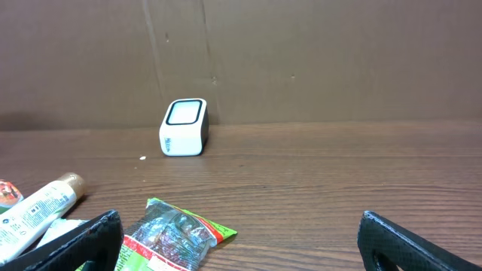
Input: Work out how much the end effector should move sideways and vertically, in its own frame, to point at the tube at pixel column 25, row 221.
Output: Move 28.9 cm left and 17.2 cm down.
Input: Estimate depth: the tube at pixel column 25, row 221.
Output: Its depth is about 32.7 cm.
